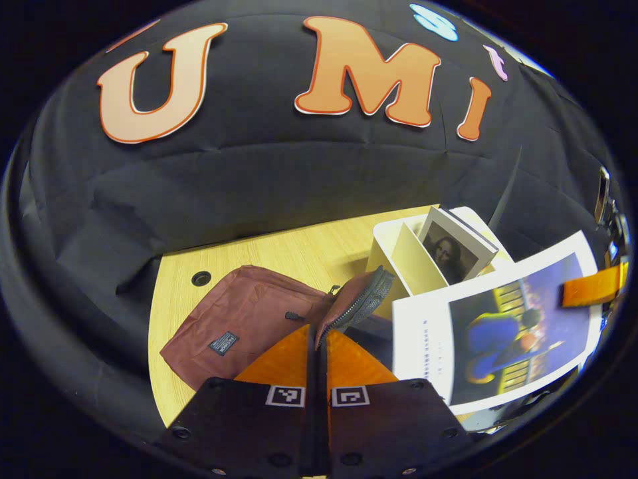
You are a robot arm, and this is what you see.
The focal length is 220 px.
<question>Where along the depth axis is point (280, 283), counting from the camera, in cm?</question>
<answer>37.6 centimeters</answer>
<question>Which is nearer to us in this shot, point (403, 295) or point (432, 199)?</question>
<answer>point (403, 295)</answer>
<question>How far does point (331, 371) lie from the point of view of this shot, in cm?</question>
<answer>8.6 centimeters</answer>
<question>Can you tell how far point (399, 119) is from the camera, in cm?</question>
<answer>41.3 centimeters</answer>
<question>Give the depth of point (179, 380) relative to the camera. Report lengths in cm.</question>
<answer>25.2 centimeters</answer>
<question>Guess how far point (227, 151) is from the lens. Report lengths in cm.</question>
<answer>36.4 centimeters</answer>
